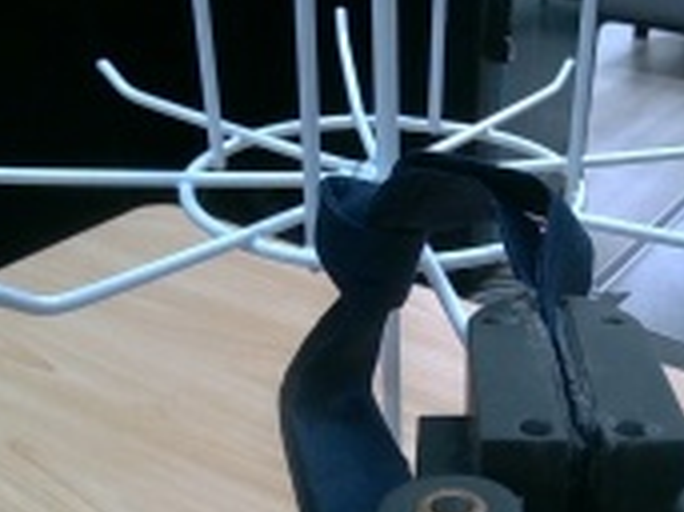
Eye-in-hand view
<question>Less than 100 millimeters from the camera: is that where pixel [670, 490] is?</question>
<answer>Yep</answer>
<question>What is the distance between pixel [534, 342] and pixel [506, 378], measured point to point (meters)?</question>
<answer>Approx. 0.011 meters</answer>
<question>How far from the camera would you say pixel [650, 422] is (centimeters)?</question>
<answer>Approx. 7.8 centimeters</answer>
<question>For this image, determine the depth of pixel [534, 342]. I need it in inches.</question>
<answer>Approx. 3.9 inches</answer>
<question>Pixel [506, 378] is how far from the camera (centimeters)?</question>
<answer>Approx. 9.0 centimeters</answer>
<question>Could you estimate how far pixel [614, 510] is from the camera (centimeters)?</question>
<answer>Approx. 7.6 centimeters</answer>
